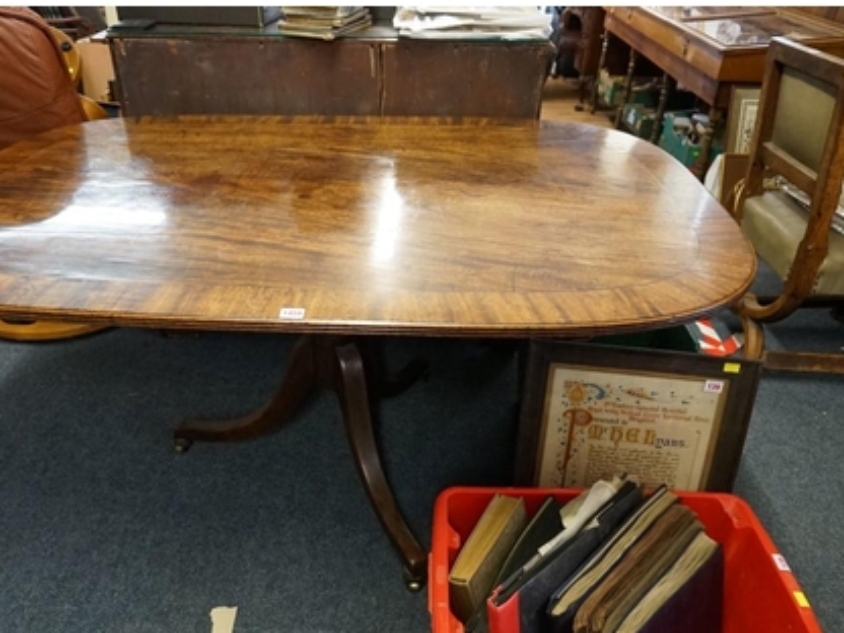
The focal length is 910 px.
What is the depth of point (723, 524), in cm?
114.2
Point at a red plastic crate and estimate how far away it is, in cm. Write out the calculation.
Position in the image: (745, 601)
Endpoints: (433, 548), (814, 617)
Size in pixels = sqrt((814 - 433)^2 + (617 - 548)^2) = 387 px
True size ≈ 46.3 cm
Depth = focal length * true size / size in pixels = 910 * 46.3 / 387 = 108.9 cm
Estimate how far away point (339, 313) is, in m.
0.919
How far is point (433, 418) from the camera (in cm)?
156.7
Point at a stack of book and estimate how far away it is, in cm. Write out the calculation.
Position in the image: (591, 589)
Endpoints: (449, 591), (721, 589)
Size in pixels = sqrt((721 - 449)^2 + (591 - 589)^2) = 272 px
True size ≈ 31.2 cm
Depth = focal length * true size / size in pixels = 910 * 31.2 / 272 = 104.4 cm
